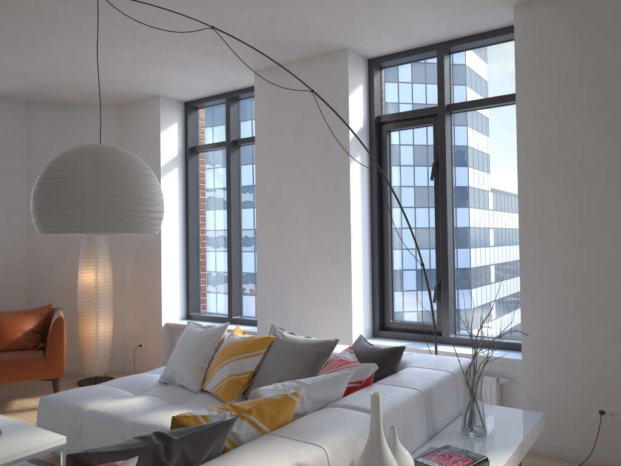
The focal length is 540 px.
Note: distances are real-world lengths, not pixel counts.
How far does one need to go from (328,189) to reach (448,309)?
1365 mm

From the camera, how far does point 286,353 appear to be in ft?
10.9

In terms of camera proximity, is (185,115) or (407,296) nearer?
(407,296)

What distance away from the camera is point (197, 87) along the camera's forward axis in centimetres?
540

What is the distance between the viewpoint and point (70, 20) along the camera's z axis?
3.78 m

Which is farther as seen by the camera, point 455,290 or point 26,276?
point 26,276

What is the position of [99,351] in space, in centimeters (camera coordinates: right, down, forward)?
(-215, 121, 547)

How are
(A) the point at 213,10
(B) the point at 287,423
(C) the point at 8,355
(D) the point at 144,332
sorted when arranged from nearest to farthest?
(B) the point at 287,423 → (A) the point at 213,10 → (C) the point at 8,355 → (D) the point at 144,332

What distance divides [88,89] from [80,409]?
340cm

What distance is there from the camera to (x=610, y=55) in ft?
10.9

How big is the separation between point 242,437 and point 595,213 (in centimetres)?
262

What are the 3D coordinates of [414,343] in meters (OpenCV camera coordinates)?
(0.83, 0.88, 4.31)

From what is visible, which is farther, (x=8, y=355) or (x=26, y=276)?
(x=26, y=276)

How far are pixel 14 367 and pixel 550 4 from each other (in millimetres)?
5006

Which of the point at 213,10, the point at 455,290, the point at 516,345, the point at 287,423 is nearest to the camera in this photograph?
the point at 287,423

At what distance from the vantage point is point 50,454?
3652 mm

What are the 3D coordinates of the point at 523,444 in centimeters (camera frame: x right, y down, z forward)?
(96, 96, 244)

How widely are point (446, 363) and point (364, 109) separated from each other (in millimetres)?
2397

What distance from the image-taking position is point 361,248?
4482 millimetres

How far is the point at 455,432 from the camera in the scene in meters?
2.56

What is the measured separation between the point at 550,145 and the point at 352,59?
176 centimetres

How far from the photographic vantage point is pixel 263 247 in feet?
16.0

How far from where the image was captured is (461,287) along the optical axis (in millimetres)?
4300
